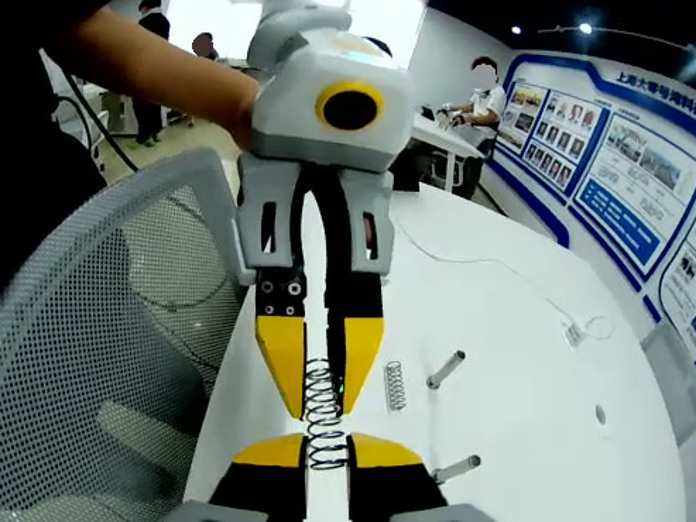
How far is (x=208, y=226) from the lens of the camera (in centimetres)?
30.4

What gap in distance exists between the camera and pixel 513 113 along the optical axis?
11.248ft

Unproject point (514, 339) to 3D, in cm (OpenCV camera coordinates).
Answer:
(26.5, 11.5, 40.6)

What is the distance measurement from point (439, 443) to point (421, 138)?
214.5 cm

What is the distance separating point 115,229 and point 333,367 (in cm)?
20.0

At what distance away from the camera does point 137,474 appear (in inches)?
6.01

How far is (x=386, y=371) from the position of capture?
29.7 cm

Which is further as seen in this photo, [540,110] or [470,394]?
[540,110]

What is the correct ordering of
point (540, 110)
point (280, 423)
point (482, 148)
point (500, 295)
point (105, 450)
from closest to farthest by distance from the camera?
point (105, 450) < point (280, 423) < point (500, 295) < point (482, 148) < point (540, 110)

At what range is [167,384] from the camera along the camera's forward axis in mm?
232

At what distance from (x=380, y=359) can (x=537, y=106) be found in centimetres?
409.8

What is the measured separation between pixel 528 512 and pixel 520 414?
133 millimetres

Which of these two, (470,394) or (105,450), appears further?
(470,394)

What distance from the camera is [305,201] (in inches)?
21.34

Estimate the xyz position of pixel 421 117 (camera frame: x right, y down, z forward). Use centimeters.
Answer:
(76.7, -149.7, 277.4)

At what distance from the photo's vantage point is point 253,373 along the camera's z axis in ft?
0.825

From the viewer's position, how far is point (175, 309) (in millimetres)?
258

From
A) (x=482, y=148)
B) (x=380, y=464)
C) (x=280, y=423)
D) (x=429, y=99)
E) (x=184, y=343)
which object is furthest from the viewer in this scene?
(x=429, y=99)

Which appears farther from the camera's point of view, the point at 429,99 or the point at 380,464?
the point at 429,99

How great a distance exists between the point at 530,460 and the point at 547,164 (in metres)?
3.463

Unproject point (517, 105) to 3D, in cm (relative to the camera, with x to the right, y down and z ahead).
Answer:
(239.8, -227.3, 329.9)

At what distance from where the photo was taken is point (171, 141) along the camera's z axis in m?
2.673

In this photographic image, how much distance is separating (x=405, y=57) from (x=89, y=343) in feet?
15.535
